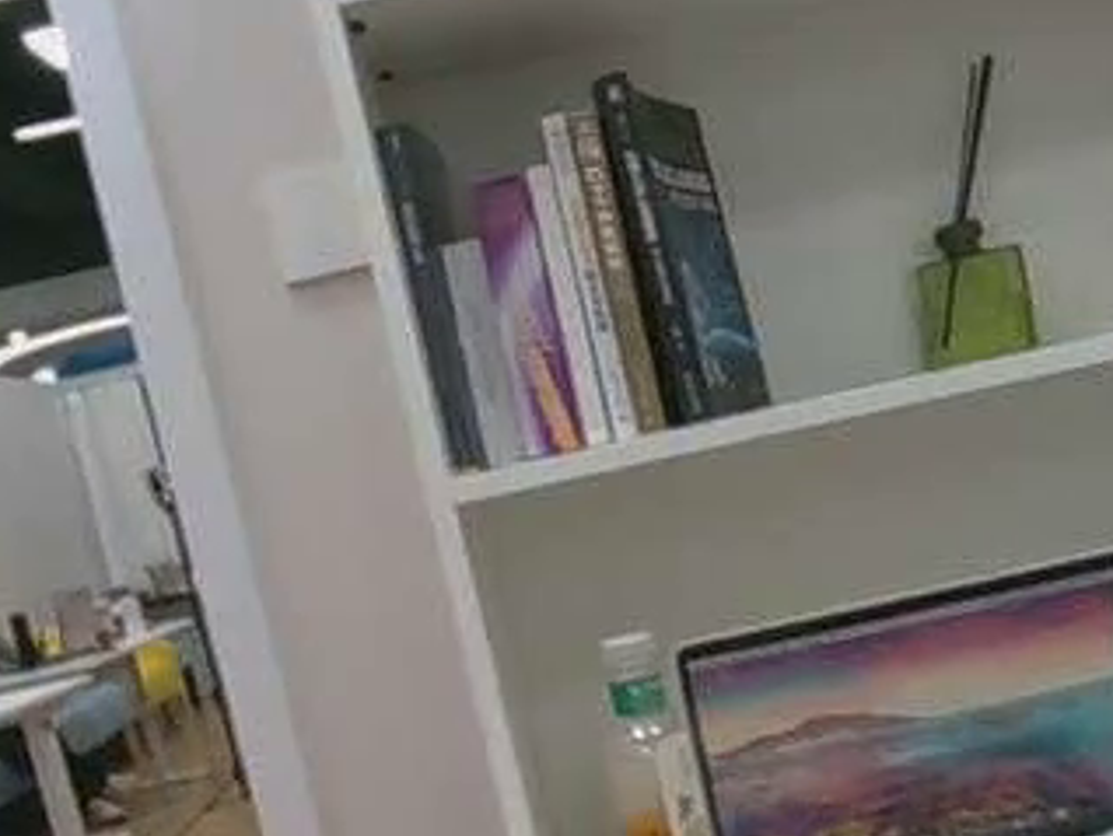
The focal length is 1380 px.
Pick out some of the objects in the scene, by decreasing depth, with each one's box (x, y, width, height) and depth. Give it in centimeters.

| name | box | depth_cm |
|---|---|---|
| green reed diffuser | [914, 56, 122, 315] | 113.7 |
| book | [595, 73, 175, 350] | 101.0 |
| book | [444, 241, 81, 224] | 100.5 |
| book | [525, 164, 87, 280] | 99.3 |
| book | [472, 175, 112, 283] | 98.7 |
| book | [567, 112, 98, 318] | 97.3 |
| book | [374, 126, 112, 343] | 97.2 |
| book | [542, 112, 102, 325] | 96.4 |

